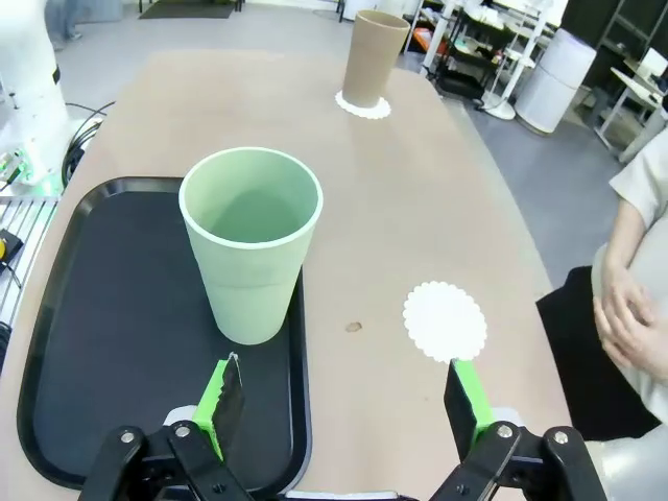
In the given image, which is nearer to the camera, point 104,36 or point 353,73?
point 353,73

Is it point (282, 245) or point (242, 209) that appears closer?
point (282, 245)

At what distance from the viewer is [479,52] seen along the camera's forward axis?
2269 mm

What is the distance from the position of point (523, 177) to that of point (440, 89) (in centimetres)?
93.9

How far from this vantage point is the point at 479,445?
8.7cm

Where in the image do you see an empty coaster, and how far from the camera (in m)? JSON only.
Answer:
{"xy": [446, 320], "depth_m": 0.386}

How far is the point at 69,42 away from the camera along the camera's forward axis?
2.245 m

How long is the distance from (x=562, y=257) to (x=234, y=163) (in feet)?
6.554

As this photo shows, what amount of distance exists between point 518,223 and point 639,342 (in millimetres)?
1653

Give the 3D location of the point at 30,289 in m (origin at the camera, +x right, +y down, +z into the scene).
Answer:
(-0.319, 0.027, 0.301)

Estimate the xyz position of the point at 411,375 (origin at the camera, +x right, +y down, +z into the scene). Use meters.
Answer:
(0.071, 0.106, 0.342)

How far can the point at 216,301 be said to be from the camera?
266 millimetres

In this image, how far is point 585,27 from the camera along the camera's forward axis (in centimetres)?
308.5

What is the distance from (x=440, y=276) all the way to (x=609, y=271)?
261 millimetres

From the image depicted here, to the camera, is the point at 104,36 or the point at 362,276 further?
the point at 104,36

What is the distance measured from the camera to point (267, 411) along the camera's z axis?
294mm

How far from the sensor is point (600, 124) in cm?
304.0

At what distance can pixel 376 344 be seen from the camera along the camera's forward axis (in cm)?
35.5
